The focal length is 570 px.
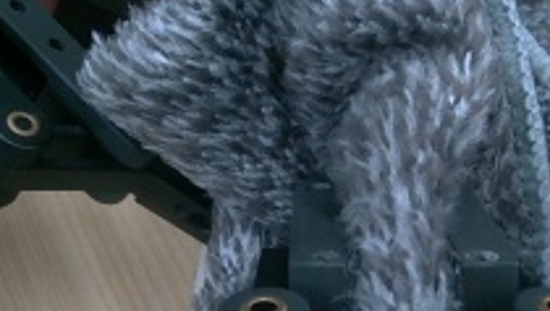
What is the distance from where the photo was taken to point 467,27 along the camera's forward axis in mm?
88

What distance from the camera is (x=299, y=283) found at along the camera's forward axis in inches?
3.07

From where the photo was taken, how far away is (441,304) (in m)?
0.07

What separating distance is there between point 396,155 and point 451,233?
0.01 metres

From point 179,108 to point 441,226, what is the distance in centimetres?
4.5

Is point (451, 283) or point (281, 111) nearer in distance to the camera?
point (451, 283)

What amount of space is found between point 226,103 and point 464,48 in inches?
1.55

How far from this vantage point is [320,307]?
0.08m

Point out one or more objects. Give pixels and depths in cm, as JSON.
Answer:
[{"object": "cloth", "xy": [407, 134], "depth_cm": 8.3}]

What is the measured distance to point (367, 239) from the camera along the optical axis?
7.9 centimetres

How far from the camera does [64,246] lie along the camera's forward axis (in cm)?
22.9

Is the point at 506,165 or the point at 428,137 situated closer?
the point at 428,137

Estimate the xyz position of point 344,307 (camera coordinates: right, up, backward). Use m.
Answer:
(0.010, -0.021, -0.078)

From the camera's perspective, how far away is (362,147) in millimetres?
86

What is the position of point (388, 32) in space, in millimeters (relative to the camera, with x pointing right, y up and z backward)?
(18, 19, -88)

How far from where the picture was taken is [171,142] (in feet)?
0.32

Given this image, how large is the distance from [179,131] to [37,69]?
0.04 m
